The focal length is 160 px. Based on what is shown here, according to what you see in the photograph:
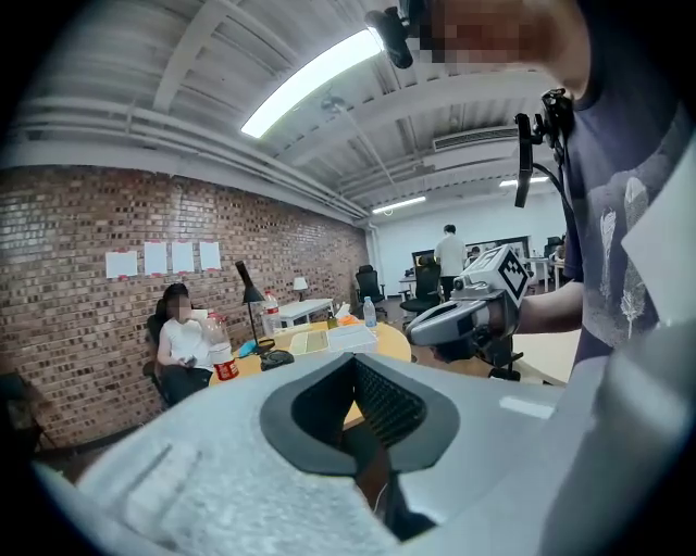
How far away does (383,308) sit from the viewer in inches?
145.02

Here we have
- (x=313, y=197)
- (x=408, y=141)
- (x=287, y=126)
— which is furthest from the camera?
(x=313, y=197)

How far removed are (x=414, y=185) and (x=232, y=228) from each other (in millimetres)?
3851

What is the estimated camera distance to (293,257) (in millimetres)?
2461

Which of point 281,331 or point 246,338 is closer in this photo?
point 281,331

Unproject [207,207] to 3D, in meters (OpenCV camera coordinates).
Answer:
(-1.540, -0.718, 1.366)

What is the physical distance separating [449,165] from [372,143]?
4.336ft

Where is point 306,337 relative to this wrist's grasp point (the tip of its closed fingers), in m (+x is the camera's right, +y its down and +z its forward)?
(-0.199, 0.221, 0.566)

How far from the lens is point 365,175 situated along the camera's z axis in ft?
9.010

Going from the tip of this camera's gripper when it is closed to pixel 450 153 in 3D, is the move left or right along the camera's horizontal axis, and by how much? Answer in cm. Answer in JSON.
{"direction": "right", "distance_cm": 145.9}

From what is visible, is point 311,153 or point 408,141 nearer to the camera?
point 311,153

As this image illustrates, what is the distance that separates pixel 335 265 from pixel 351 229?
1.490 m

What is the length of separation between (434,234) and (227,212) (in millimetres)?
4609

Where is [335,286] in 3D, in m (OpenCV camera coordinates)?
(-0.305, 0.248, 3.410)

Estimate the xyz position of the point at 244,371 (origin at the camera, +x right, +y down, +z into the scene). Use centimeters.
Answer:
(-47.2, 43.7, 59.3)

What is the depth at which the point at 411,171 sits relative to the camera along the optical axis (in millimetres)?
2369

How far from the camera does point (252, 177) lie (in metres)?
1.865

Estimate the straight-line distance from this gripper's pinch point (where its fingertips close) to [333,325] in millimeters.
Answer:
874

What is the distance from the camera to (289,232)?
8.059 feet

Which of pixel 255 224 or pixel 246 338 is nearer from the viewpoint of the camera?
pixel 246 338

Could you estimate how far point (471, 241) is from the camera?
3744 millimetres

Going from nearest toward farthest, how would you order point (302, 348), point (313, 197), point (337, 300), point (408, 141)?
1. point (302, 348)
2. point (408, 141)
3. point (313, 197)
4. point (337, 300)

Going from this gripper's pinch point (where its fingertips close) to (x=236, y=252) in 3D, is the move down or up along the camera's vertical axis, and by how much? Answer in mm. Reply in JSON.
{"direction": "up", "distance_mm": 306}

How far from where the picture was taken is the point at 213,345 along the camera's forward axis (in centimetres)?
45.6

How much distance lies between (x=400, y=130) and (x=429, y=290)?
2374 millimetres

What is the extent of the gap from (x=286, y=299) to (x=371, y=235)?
367.6cm

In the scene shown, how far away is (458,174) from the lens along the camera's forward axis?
9.657 feet
